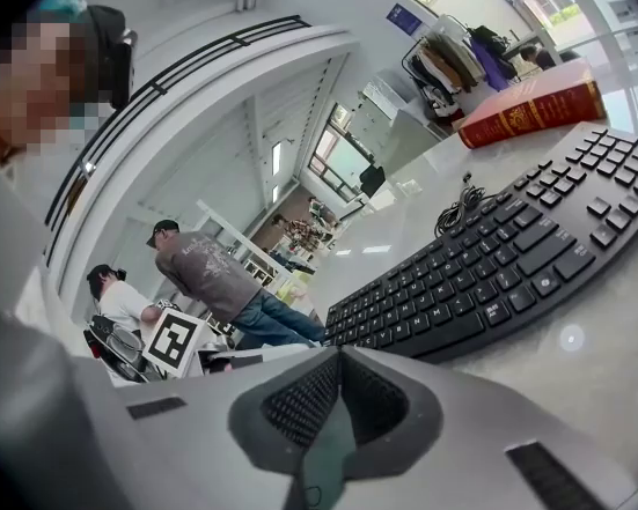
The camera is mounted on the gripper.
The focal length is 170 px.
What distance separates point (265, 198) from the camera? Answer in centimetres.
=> The camera sees point (265, 198) at a depth of 489.8 centimetres.
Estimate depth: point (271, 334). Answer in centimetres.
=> Point (271, 334) has a depth from the camera of 104.1 centimetres.
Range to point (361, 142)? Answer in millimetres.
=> The distance between the lens and point (361, 142) is 3043 millimetres.
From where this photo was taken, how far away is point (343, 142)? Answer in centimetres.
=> Looking through the camera, point (343, 142) is about 395.7 centimetres away.
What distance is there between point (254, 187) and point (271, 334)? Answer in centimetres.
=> A straight line from point (254, 187) to point (271, 334) would be 431.5 centimetres long.
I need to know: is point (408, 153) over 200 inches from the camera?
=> nope
